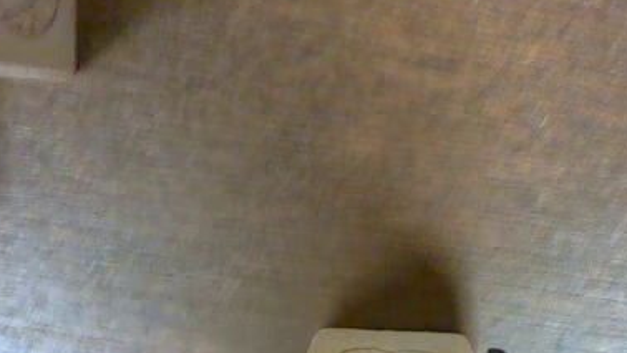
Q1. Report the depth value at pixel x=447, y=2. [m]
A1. around 0.097 meters

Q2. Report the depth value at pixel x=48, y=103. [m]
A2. around 0.110 meters

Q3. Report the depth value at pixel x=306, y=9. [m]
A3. around 0.101 meters

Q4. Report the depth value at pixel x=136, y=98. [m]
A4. around 0.108 meters

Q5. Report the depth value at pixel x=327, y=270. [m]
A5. around 0.105 meters

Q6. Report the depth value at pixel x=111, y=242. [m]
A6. around 0.111 meters

